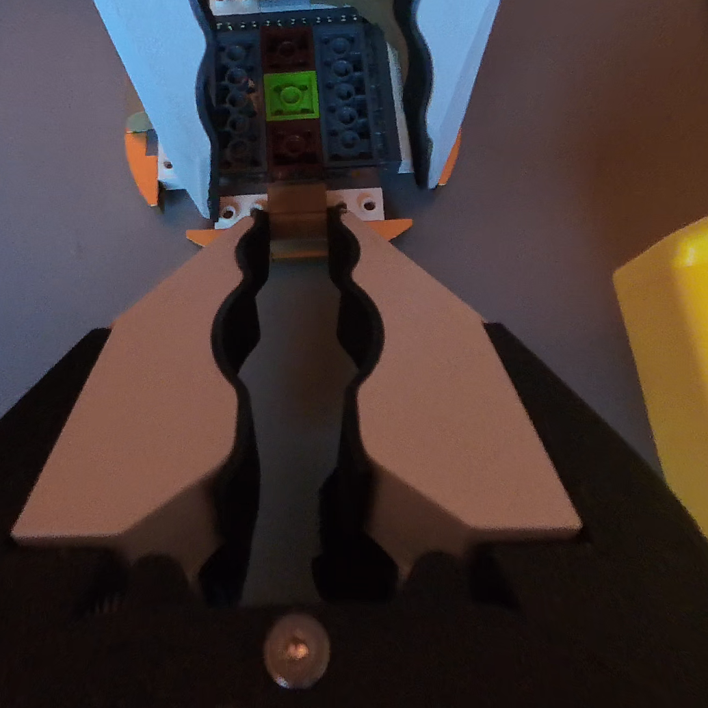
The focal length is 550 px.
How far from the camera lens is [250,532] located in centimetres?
15.1

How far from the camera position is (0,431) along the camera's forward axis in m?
0.075

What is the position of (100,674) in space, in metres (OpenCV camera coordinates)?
(-0.023, 0.027, 0.052)

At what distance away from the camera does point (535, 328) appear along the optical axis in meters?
0.163

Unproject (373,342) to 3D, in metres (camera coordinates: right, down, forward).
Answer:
(0.003, -0.003, 0.094)

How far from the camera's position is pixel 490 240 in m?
0.165

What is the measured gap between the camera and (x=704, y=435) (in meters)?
0.118

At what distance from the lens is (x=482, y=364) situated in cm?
9.0

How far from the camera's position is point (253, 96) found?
0.501ft

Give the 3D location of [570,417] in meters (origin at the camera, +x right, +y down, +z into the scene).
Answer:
(0.030, 0.008, 0.084)

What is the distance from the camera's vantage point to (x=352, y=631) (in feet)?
0.186

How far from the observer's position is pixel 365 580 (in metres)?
0.152
